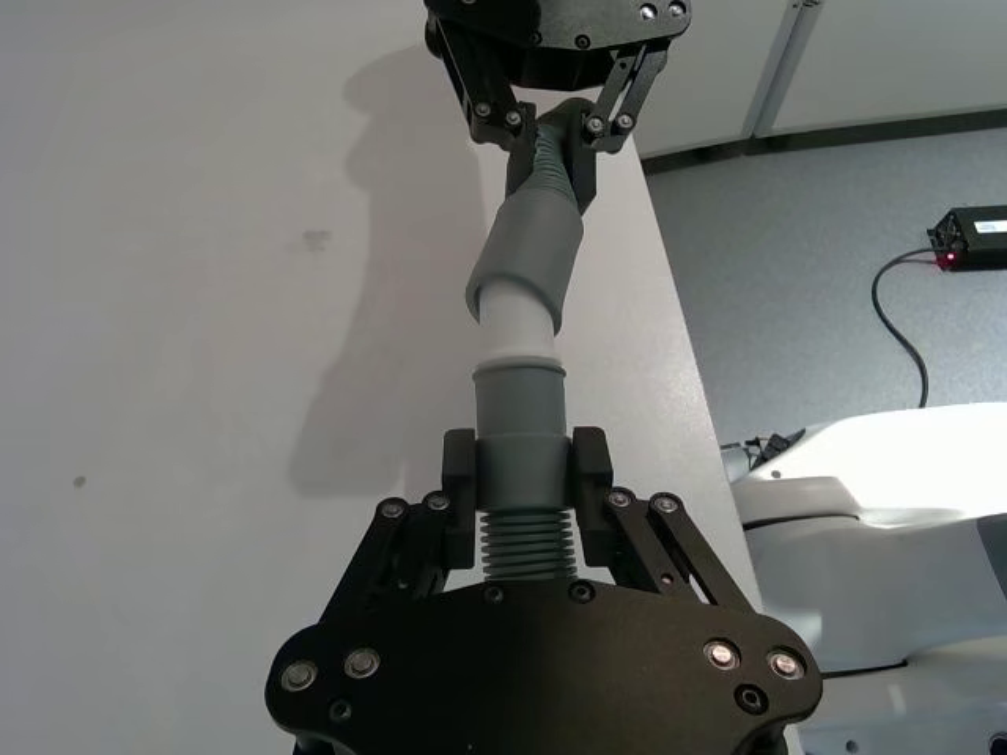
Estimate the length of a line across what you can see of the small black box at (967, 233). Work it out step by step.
Real size ≈ 10.9 cm
Edges: (966, 208), (969, 271)
Size in pixels = √((969 − 966)² + (271 − 208)²) = 63 px
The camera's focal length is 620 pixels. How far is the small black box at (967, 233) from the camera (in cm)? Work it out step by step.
Distance from the camera = focal length × real size ÷ size in pixels = 620 × 10.9 ÷ 63 = 107.3 cm
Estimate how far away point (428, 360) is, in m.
0.288
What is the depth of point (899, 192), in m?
1.135
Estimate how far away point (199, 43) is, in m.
0.388
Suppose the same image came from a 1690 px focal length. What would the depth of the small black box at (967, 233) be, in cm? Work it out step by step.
Distance from the camera = focal length × real size ÷ size in pixels = 1690 × 10.9 ÷ 63 = 292.4 cm
